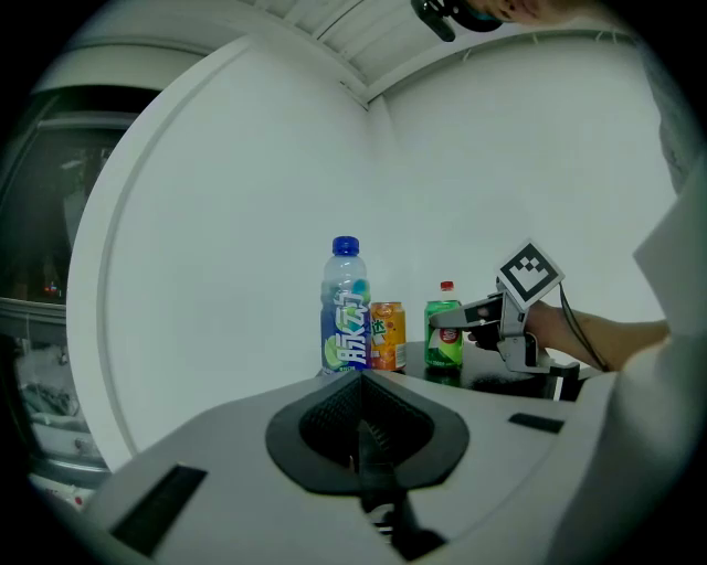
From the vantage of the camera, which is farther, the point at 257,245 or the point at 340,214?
the point at 340,214

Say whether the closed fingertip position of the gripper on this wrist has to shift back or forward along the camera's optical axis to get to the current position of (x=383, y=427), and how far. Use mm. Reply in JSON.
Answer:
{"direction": "back", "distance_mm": 42}

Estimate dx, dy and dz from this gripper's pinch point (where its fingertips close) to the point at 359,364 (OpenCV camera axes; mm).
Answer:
(0, 49, 87)

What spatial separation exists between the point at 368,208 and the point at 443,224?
1.173ft

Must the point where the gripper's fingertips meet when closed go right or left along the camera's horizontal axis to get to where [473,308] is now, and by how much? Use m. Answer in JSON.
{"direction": "right", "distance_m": 0.157}

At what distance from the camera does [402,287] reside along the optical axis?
730 mm

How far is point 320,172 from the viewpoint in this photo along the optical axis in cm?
57.7

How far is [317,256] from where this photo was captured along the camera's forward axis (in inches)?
21.14

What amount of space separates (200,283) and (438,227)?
0.847 m

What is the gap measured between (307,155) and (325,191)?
0.167 m

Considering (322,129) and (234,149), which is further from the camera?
(322,129)

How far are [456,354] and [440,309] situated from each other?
0.265ft

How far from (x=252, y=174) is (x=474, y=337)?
2.175 feet

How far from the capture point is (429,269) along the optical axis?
68.7cm

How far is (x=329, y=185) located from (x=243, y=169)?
1.069ft

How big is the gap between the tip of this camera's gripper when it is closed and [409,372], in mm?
180

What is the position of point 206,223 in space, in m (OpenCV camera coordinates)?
(-0.355, -0.144, 0.311)

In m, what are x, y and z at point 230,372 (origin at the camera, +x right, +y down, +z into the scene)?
(-0.295, 0.214, 0.317)

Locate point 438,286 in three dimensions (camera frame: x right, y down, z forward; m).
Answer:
(0.358, 0.013, 0.664)

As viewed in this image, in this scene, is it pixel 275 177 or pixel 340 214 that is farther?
pixel 340 214

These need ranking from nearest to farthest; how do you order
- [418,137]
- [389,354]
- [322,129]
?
[389,354] < [322,129] < [418,137]

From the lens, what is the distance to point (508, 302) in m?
0.159

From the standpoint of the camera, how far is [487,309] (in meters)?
0.189

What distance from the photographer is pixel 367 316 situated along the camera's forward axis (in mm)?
216

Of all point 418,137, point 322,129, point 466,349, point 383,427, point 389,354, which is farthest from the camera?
point 418,137

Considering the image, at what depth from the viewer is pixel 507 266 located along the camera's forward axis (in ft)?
0.548

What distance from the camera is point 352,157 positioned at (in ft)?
2.399
